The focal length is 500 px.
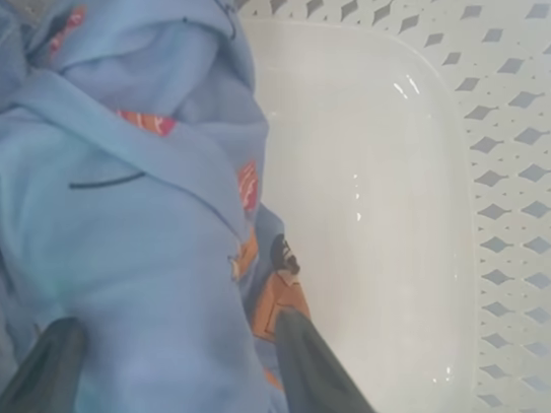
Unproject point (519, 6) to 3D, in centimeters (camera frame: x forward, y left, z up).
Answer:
(16.7, -7.2, 5.9)

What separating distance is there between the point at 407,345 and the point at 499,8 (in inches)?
4.90

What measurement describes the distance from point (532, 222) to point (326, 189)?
2.85 inches

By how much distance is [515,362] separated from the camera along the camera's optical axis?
0.187 meters

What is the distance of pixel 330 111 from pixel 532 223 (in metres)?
0.083

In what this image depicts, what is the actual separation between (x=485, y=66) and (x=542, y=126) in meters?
0.029

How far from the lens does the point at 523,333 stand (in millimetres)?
186

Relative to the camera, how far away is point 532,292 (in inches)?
7.19

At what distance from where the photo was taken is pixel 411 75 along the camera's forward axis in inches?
8.19

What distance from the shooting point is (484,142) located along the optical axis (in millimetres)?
195

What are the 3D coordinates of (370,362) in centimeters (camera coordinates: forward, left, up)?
(20.5, -4.0, -6.5)

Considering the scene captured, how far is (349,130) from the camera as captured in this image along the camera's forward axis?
21.0 centimetres

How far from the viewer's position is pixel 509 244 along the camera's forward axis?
0.622 ft

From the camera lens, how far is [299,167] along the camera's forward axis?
20.5 centimetres

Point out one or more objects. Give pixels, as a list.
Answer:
- clothes (133, 270)
